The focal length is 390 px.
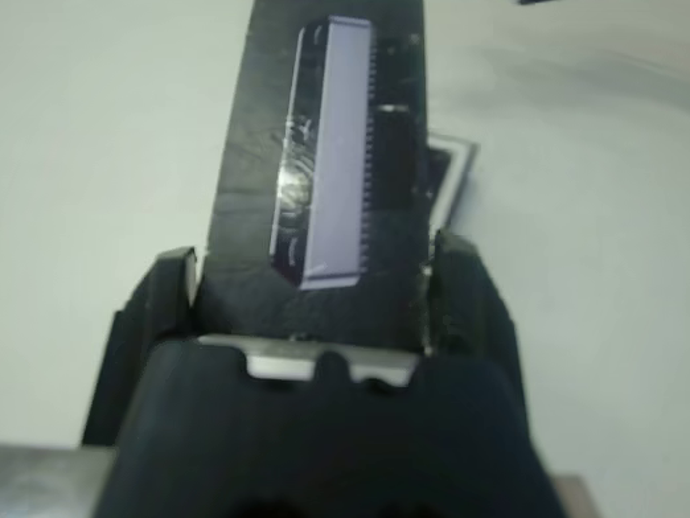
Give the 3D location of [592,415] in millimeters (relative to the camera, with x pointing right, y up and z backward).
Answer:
(108, -69, -181)

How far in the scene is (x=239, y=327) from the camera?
0.290 ft

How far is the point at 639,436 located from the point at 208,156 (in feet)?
0.926

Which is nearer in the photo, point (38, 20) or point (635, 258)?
point (635, 258)

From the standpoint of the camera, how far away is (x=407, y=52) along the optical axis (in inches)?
5.08

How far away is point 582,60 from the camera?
36.5 cm

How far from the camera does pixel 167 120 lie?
0.289 m

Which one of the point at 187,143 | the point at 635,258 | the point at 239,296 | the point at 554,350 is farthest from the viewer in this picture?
the point at 187,143

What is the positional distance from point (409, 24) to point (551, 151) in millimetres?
196

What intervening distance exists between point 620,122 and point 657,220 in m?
0.097

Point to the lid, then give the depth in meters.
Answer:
[332,159], 0.111 meters

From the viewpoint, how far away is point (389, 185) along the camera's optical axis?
0.108 meters

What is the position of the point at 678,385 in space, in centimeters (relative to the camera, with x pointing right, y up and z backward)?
(15.3, -5.9, -19.2)

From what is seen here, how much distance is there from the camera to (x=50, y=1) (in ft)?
1.332

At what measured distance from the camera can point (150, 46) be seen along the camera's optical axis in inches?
13.91

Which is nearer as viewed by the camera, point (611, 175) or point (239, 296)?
point (239, 296)

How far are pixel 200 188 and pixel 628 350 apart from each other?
25.3 centimetres

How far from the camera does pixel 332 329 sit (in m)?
0.089
